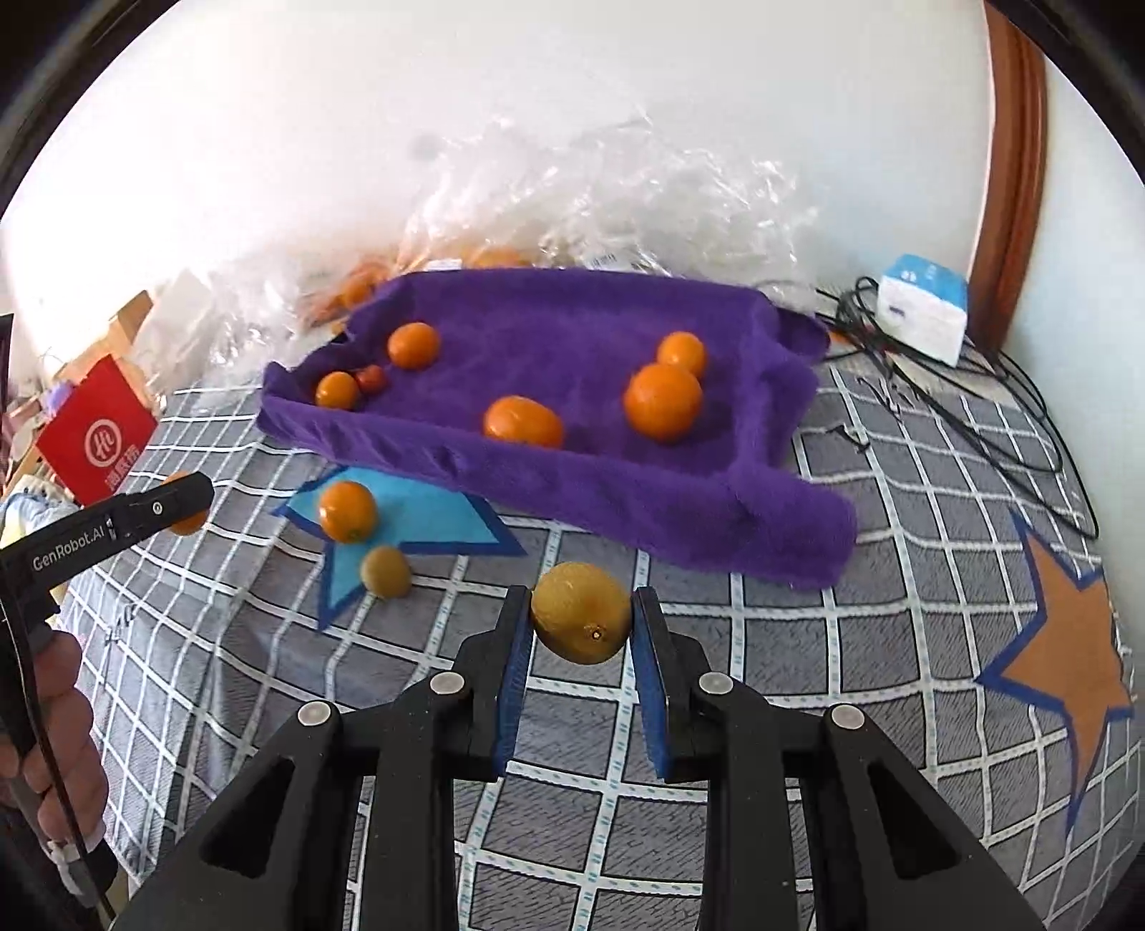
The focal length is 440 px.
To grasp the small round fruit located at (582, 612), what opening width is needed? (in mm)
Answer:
Around 26 mm.
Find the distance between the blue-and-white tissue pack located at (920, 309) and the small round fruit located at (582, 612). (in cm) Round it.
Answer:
Around 38 cm.
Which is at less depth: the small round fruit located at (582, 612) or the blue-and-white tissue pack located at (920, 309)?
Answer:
The small round fruit.
